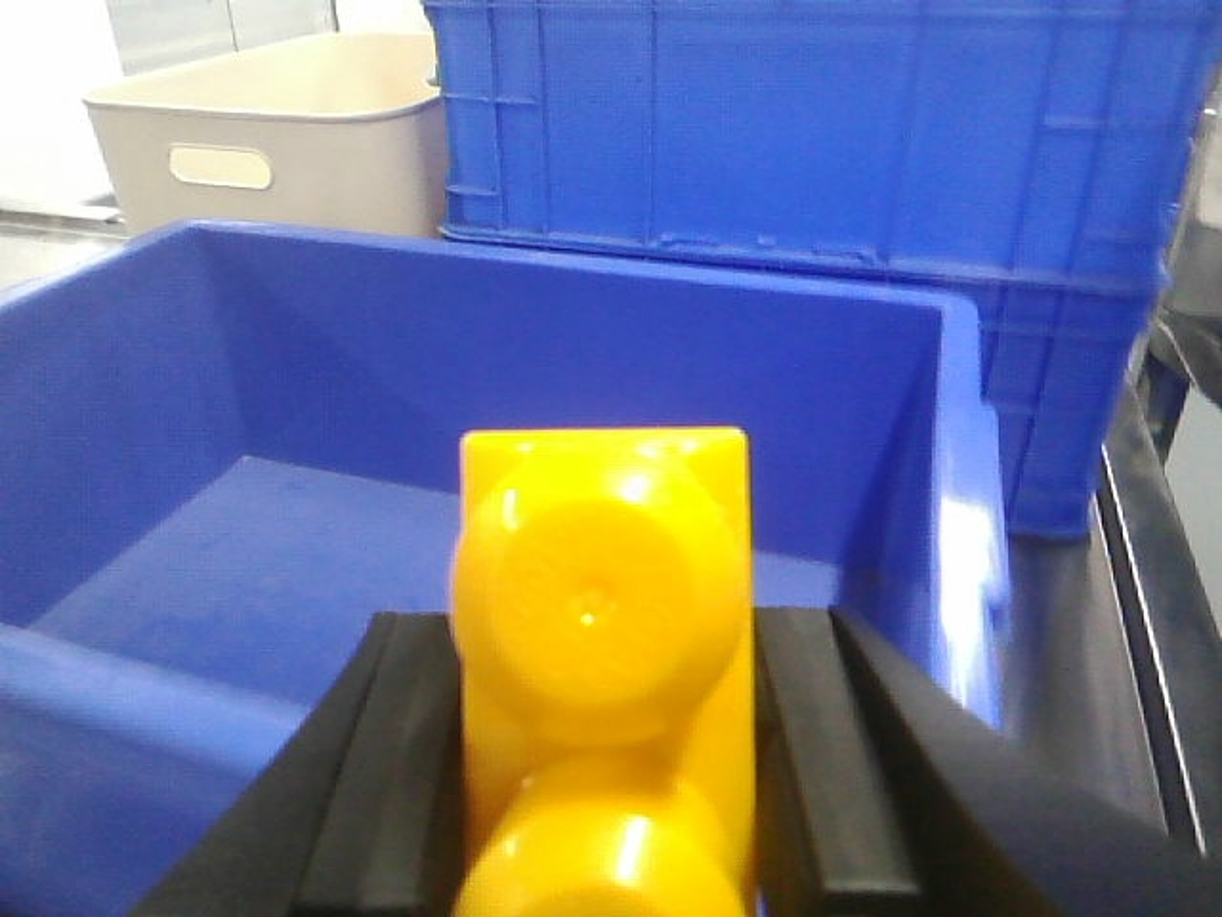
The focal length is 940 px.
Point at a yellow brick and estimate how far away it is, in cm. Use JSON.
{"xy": [602, 652], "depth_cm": 8.0}
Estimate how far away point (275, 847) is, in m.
0.074
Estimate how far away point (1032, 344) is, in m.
0.542
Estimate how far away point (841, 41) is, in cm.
49.3
